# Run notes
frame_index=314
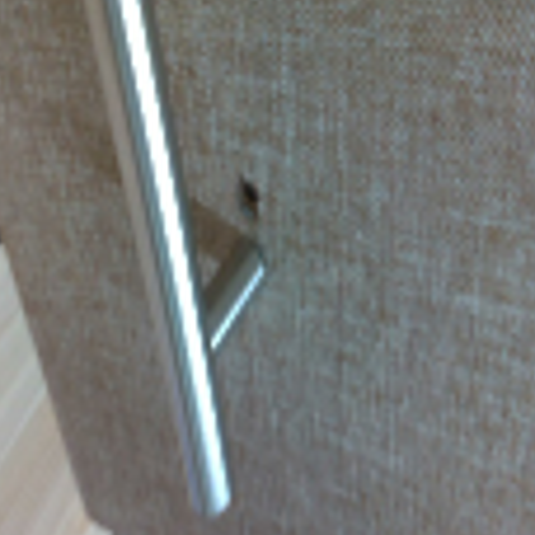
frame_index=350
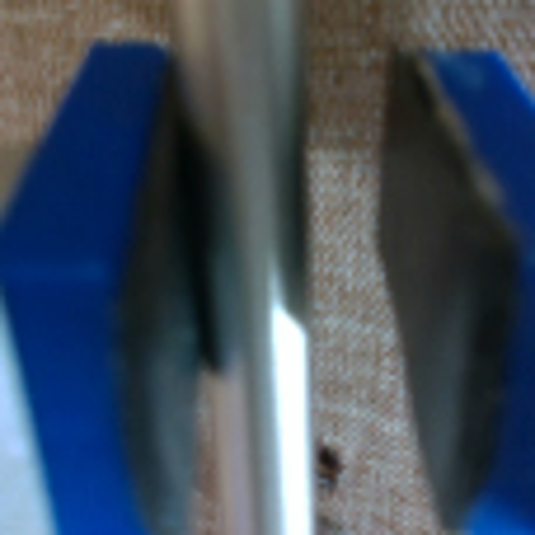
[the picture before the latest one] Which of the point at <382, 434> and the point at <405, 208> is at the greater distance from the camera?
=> The point at <382, 434>
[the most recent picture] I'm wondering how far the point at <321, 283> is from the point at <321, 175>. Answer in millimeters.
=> ~14 mm
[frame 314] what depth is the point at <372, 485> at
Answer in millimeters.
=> ~165 mm
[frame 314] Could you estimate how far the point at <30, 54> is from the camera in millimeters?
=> ~162 mm
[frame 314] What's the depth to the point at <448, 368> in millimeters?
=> ~137 mm
